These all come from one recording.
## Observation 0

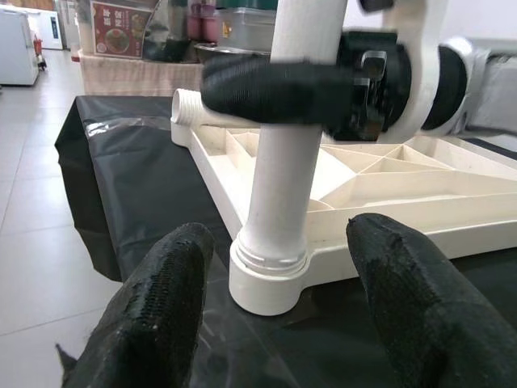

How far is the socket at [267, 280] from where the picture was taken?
roughly 216 mm
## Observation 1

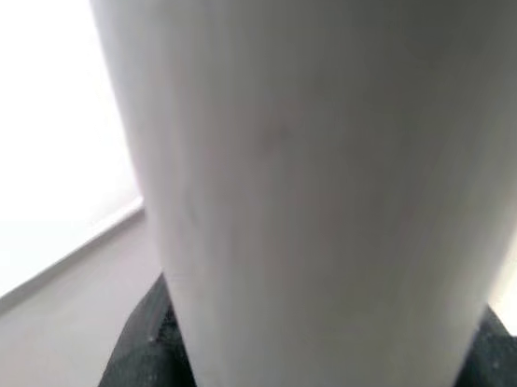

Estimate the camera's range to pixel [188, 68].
roughly 50 mm
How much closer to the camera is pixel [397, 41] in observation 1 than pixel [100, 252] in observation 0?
817 mm
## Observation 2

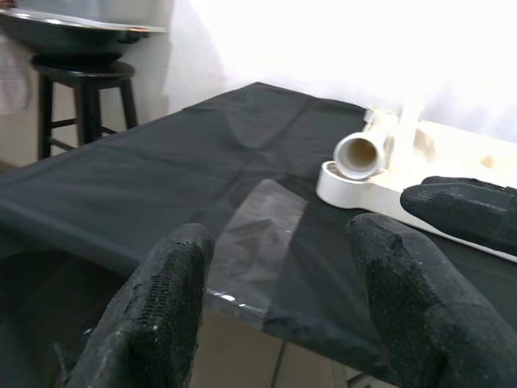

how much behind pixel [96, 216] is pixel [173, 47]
roughly 763 mm
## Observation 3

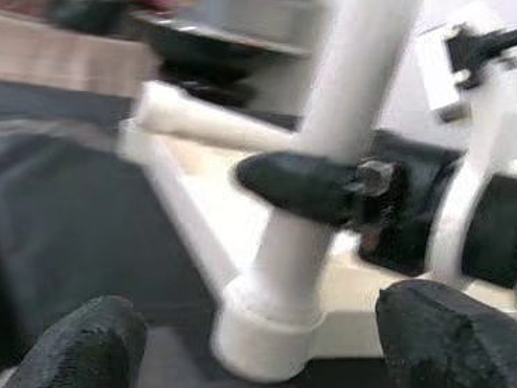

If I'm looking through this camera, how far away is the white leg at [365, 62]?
roughly 251 mm
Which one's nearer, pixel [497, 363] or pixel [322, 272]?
pixel [497, 363]
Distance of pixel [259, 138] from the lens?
roughly 555 mm
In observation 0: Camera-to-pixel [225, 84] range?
roughly 139 mm
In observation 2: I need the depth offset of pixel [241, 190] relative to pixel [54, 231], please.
roughly 79 mm
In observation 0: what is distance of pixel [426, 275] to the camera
roughly 65 mm
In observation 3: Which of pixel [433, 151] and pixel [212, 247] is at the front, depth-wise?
pixel [433, 151]
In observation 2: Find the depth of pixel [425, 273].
roughly 66 mm
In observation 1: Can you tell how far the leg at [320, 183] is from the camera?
roughly 48 mm
